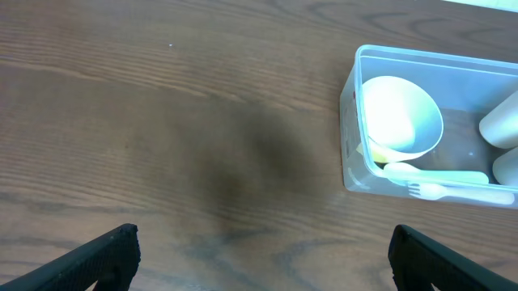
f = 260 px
[request] How far in the gripper's pointing direction does the container @ (468, 84) lie beyond the fingertips (cm)?
[reply] I'd say 31.3 centimetres.
[request] How far forward, along the gripper's axis, is the fork @ (429, 191) from the tips of the jaws (cm)?
[reply] 19.3 centimetres forward.
[request] How much lateral travel brings the tool tip in line with the fork @ (429, 191) (cm)?
[reply] Something like 20.6 centimetres to the right.
